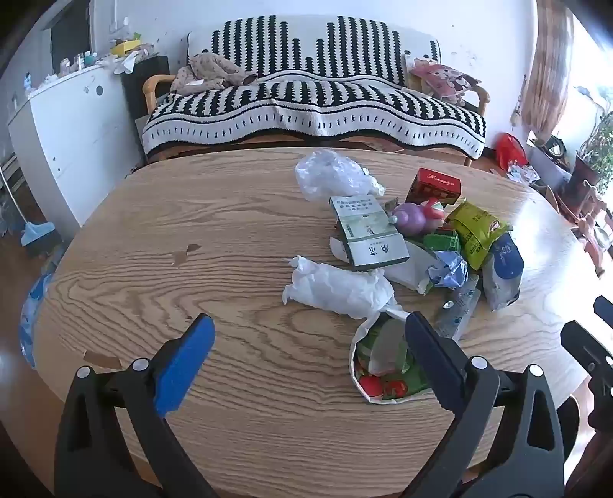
[INFO] lens-to-spot at pixel (463, 171) distance (centimetres): 44
[INFO] the spot at pixel (310, 382) camera depth (centimetres): 18
[INFO] depth diff the spot at pixel (431, 209) - the spot at pixel (295, 366) (centimetres): 5
[INFO] depth to the spot at pixel (121, 172) (centimetres): 112
[INFO] nearer the camera, the spot at pixel (256, 184) or the spot at pixel (346, 445): spot at pixel (346, 445)
